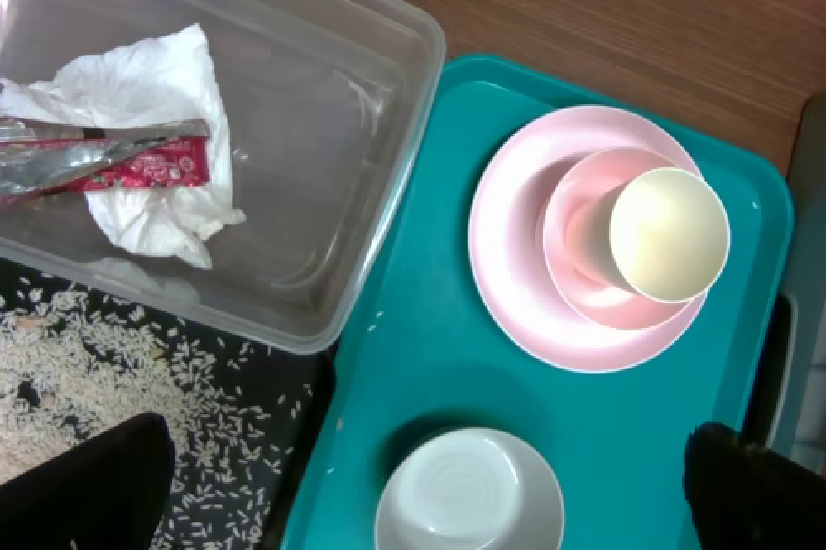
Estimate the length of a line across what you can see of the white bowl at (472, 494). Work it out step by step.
Actual size ~ 11.6 cm
Opposite edges: (386, 489), (560, 489)
Size in the image = 560 - 386 = 174 px
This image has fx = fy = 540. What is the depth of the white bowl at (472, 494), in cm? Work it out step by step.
Depth = focal length * actual size / size in the image = 540 * 11.6 / 174 = 36.0 cm
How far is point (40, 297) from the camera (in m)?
0.332
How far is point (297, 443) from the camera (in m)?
0.358
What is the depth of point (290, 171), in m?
0.360
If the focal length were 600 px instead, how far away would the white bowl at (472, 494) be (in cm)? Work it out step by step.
Depth = focal length * actual size / size in the image = 600 * 11.6 / 174 = 40.0 cm
